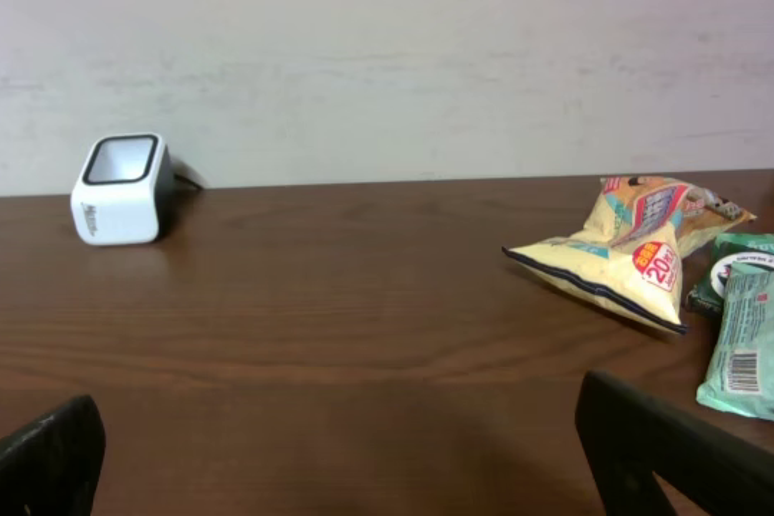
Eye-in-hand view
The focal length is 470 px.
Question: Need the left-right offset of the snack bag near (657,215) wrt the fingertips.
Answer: 268 mm right

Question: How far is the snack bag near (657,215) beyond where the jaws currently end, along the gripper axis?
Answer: 287 mm

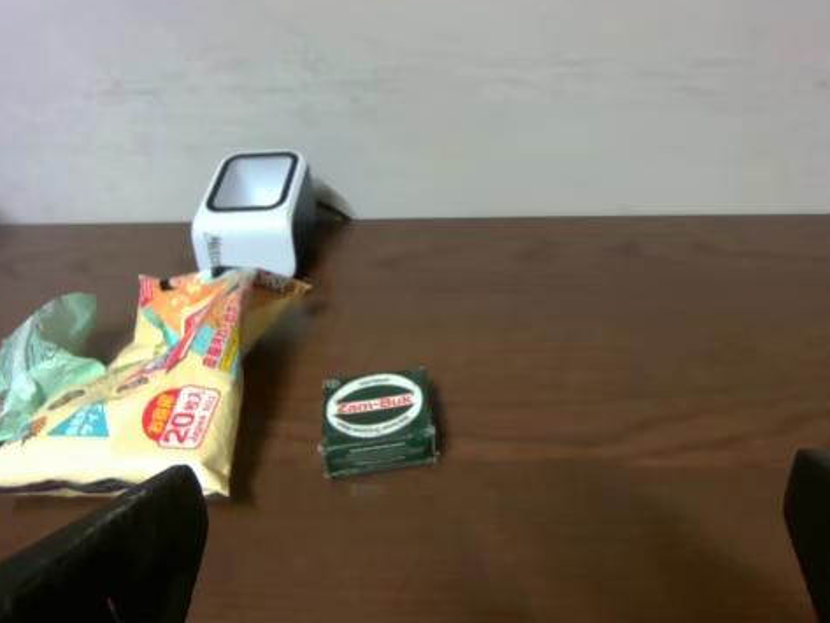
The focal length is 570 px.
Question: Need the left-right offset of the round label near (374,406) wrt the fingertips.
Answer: 64 mm left

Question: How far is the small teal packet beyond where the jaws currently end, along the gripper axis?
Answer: 224 mm

